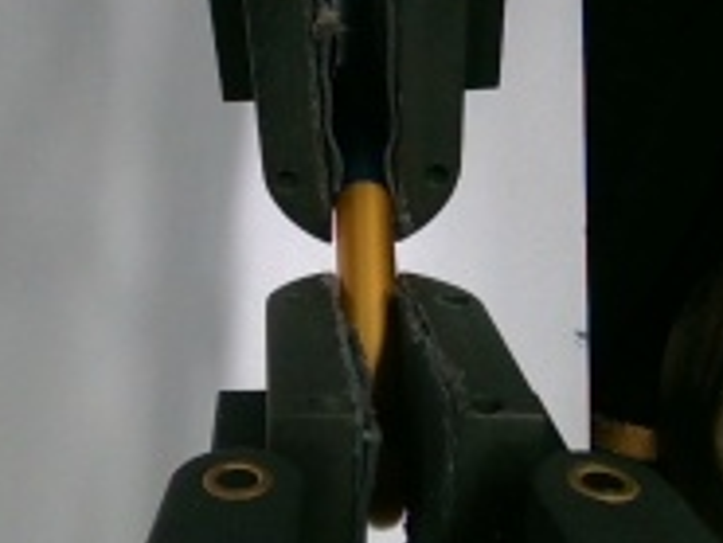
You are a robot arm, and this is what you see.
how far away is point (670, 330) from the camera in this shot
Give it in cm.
30.3cm
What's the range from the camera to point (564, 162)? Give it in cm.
21.6cm
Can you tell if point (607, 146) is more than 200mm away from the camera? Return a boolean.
true
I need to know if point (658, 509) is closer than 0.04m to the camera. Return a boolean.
false
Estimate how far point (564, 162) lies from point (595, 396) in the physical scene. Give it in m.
0.120m
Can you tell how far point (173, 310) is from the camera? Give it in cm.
20.3cm
